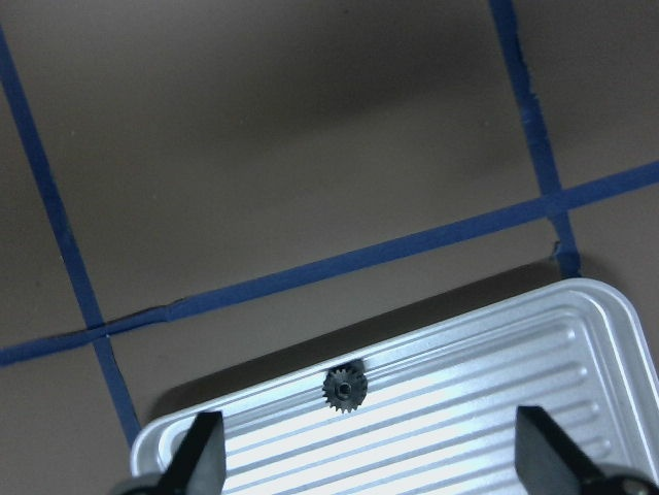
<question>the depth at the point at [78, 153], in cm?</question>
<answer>24.4 cm.</answer>
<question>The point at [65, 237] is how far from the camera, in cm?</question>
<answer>24.8 cm.</answer>
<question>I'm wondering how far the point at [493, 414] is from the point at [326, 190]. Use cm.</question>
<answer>13.9 cm.</answer>
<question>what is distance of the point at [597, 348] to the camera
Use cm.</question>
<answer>23.1 cm.</answer>
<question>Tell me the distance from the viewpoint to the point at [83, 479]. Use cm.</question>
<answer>26.2 cm.</answer>
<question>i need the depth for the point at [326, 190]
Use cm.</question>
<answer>23.5 cm.</answer>
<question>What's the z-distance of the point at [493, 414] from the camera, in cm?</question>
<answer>23.8 cm.</answer>
